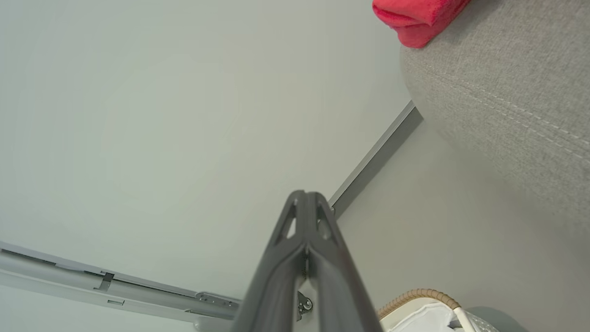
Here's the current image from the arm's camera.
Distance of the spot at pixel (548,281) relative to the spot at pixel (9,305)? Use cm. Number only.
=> 96.3
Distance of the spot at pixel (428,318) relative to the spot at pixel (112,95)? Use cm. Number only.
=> 66.8
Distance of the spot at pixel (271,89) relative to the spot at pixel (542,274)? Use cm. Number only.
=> 55.3
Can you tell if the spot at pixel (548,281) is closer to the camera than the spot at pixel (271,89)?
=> Yep
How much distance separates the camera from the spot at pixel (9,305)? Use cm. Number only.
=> 57.8
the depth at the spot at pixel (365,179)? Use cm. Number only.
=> 84.1
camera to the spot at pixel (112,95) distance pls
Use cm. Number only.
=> 57.8
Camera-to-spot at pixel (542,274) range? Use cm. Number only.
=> 40.7
